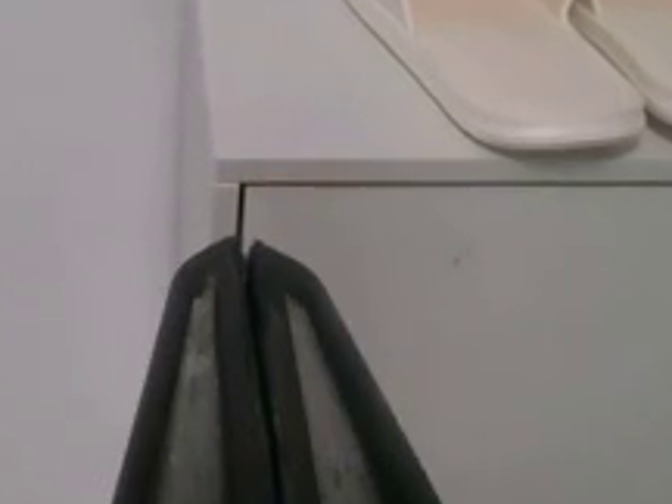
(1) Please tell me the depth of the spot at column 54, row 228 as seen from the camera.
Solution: It's 22.3 inches away.
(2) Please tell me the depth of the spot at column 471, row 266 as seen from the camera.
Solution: It's 13.2 inches away.
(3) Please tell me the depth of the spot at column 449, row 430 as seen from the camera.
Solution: It's 14.9 inches away.
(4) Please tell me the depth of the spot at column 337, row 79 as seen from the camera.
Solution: It's 13.6 inches away.
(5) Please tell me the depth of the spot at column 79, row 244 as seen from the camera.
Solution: It's 22.6 inches away.
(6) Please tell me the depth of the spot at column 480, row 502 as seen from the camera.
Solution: It's 16.0 inches away.
